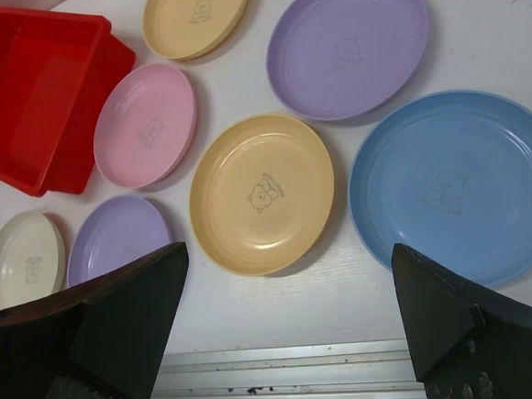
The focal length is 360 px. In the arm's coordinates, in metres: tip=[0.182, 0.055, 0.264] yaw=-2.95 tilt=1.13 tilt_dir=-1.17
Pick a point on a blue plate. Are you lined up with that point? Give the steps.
Blue plate: at (461, 176)
Going straight down, the gripper lands at: (398, 272)
Gap right in the image ≈ 0.069 m
Gap up in the image ≈ 0.095 m
Image right, in the arm's axes = (cos(yaw), sin(yaw)) = (cos(-2.95), sin(-2.95)) = (-0.982, -0.190)
Image up, in the arm's axes = (-sin(yaw), cos(yaw)) = (0.190, -0.982)
Move = gap right × image right + gap up × image up = 0.069 × (-0.982, -0.190) + 0.095 × (0.190, -0.982) = (-0.050, -0.106) m
Goal = tip + move = (0.182, 0.055) + (-0.050, -0.106) = (0.132, -0.051) m
Length of the move = √((-0.050)² + (-0.106)²) = 0.117 m
Lined up (within 0.02 m)? 0.117 ≥ 0.02, so no
